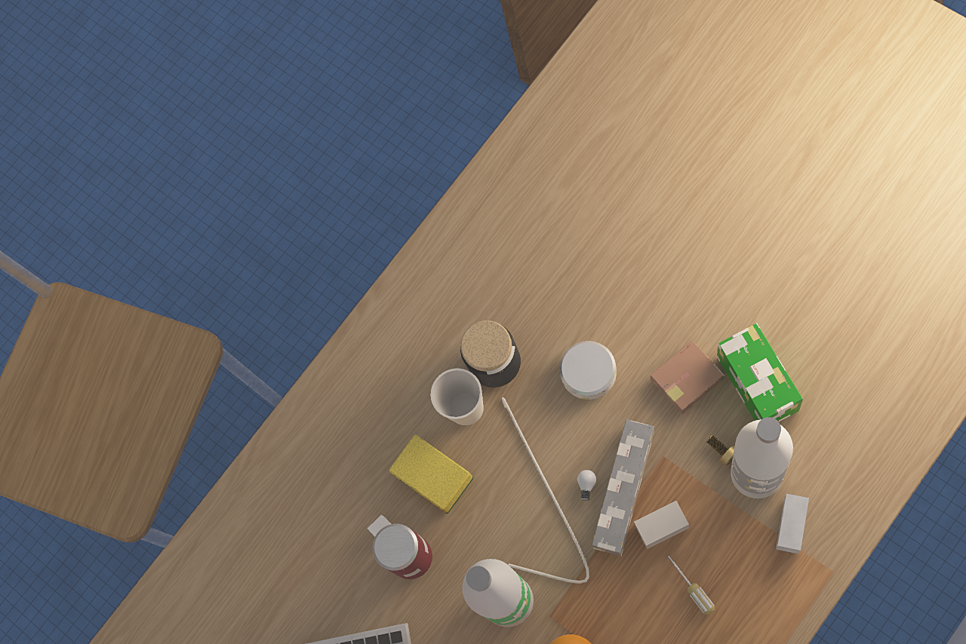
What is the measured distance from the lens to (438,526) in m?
2.027

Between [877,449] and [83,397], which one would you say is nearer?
[877,449]

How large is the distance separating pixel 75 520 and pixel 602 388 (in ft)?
3.832

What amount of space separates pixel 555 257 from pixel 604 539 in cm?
45.6

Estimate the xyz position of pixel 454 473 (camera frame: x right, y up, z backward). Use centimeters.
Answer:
(-4.2, -22.5, -200.7)

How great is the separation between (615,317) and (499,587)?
1.686 ft

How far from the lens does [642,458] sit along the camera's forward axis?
1973 millimetres

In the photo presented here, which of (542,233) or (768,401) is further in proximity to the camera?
(542,233)

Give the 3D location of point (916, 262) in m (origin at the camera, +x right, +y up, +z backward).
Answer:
(0.655, 0.089, -2.040)

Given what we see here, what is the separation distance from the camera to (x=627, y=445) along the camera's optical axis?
1982 millimetres

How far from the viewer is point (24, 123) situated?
342.2cm

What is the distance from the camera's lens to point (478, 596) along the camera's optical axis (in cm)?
175.8

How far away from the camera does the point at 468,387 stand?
2.052 m

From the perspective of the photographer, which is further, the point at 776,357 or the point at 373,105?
the point at 373,105

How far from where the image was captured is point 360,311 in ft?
7.037

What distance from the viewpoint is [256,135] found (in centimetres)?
331.8

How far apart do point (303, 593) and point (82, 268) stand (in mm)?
1533
